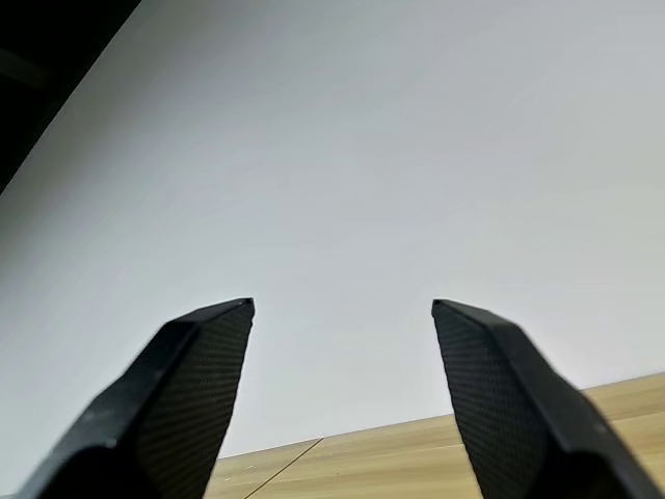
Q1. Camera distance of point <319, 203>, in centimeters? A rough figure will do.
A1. 66

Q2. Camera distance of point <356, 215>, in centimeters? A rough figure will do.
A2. 62

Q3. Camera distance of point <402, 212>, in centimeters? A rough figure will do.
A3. 58

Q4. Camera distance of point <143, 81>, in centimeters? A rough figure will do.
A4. 94

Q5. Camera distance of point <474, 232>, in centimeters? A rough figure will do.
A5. 52

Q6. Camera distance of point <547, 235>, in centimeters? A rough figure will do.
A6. 48

